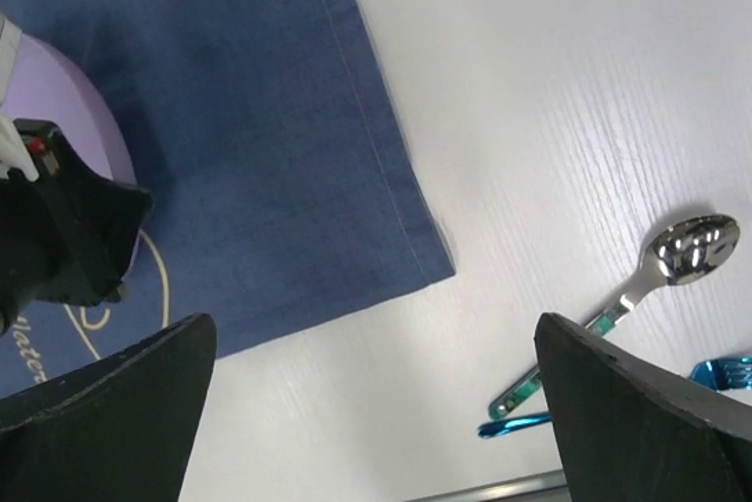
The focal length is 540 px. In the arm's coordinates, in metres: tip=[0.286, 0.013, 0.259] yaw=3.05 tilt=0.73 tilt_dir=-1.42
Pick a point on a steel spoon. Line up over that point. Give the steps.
Steel spoon: pixel (696, 246)
Where the gripper would land: (451, 218)
Gap right in the picture: about 0.159 m
Gap up in the picture: about -0.012 m
Picture right, in the arm's axes = (cos(yaw), sin(yaw)) = (cos(3.05), sin(3.05)) = (-0.996, 0.091)
Picture up, in the arm's axes = (-sin(yaw), cos(yaw)) = (-0.091, -0.996)
Move = gap right * picture right + gap up * picture up = 0.159 * (-0.996, 0.091) + (-0.012) * (-0.091, -0.996) = (-0.157, 0.026) m
Goal = tip + move = (0.286, 0.013) + (-0.157, 0.026) = (0.129, 0.039) m
Distance to move = sqrt((-0.157)^2 + 0.026^2) = 0.159 m
Lined up before moving (within 0.02 m)? 0.159 >= 0.02, so no
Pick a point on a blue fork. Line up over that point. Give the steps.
Blue fork: pixel (729, 374)
Where the gripper would land: (451, 218)
Gap right in the picture: about 0.194 m
Gap up in the picture: about -0.103 m
Picture right, in the arm's axes = (cos(yaw), sin(yaw)) = (cos(3.05), sin(3.05)) = (-0.996, 0.091)
Picture up, in the arm's axes = (-sin(yaw), cos(yaw)) = (-0.091, -0.996)
Move = gap right * picture right + gap up * picture up = 0.194 * (-0.996, 0.091) + (-0.103) * (-0.091, -0.996) = (-0.184, 0.120) m
Goal = tip + move = (0.286, 0.013) + (-0.184, 0.120) = (0.102, 0.133) m
Distance to move = sqrt((-0.184)^2 + 0.120^2) = 0.220 m
Lined up before moving (within 0.02 m)? 0.220 >= 0.02, so no
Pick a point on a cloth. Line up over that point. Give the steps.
Cloth: pixel (228, 57)
Where the gripper would land: (451, 218)
Gap right in the picture: about -0.164 m
Gap up in the picture: about 0.113 m
Picture right, in the arm's axes = (cos(yaw), sin(yaw)) = (cos(3.05), sin(3.05)) = (-0.996, 0.091)
Picture up, in the arm's axes = (-sin(yaw), cos(yaw)) = (-0.091, -0.996)
Move = gap right * picture right + gap up * picture up = -0.164 * (-0.996, 0.091) + 0.113 * (-0.091, -0.996) = (0.153, -0.127) m
Goal = tip + move = (0.286, 0.013) + (0.153, -0.127) = (0.439, -0.114) m
Distance to move = sqrt(0.153^2 + (-0.127)^2) = 0.199 m
Lined up before moving (within 0.02 m)? 0.199 >= 0.02, so no
